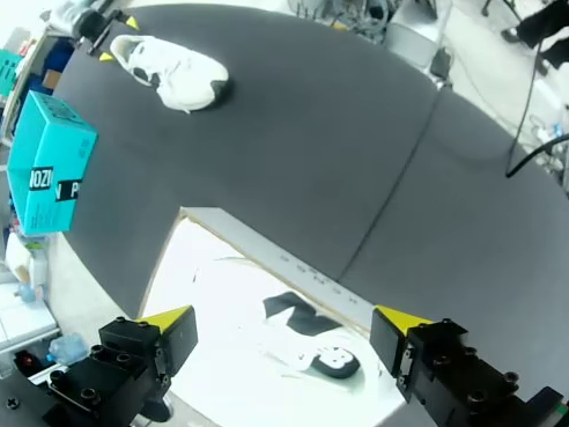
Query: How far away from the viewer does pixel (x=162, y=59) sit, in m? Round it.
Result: 0.31
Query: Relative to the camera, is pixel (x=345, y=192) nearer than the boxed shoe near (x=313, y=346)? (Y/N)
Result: N
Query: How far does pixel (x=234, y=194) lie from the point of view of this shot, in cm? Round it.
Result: 37
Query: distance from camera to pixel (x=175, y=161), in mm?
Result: 394
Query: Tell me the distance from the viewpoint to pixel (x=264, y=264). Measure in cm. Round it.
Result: 26
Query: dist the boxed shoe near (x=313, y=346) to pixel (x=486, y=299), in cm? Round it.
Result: 30
